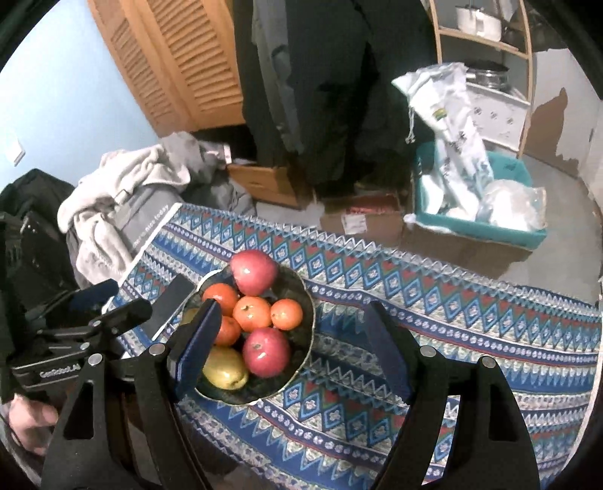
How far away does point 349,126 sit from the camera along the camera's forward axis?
1.680ft

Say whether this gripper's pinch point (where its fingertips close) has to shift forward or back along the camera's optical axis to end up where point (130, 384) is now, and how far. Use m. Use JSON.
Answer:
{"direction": "back", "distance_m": 0.071}

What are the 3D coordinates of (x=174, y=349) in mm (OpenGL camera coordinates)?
(-44, -40, -73)

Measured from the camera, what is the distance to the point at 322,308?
352mm

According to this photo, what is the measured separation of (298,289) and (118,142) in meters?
1.159

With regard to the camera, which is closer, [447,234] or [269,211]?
[447,234]

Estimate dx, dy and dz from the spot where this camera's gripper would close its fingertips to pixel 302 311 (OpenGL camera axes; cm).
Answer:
(1.5, -6.2, -20.3)

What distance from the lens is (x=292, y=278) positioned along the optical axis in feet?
1.159

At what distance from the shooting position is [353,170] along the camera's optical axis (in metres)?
0.650

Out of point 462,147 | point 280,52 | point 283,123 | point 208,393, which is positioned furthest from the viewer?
point 283,123

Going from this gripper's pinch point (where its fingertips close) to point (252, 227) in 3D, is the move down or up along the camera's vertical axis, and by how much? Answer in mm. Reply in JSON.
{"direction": "up", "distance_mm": 71}

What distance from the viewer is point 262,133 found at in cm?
60.6

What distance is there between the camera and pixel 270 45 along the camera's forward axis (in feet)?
1.225

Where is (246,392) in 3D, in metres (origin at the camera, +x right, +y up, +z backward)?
(-0.065, -0.214, -0.281)

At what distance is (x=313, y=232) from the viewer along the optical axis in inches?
16.81

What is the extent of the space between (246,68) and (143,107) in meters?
0.784

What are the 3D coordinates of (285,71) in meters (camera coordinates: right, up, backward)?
(-0.014, 0.381, -0.412)

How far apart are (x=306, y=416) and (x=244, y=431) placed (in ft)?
0.339

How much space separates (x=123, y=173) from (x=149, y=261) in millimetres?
267

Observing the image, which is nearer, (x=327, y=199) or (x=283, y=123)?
(x=283, y=123)

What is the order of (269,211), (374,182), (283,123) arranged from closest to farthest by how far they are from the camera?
(283,123), (374,182), (269,211)

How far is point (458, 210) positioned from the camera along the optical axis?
0.424 meters

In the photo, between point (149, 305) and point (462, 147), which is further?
point (462, 147)

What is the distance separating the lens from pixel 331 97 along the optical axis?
16.04 inches

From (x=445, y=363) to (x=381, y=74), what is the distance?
0.529 metres

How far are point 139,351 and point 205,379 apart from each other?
196mm

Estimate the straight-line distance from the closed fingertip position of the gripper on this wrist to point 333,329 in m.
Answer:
0.211
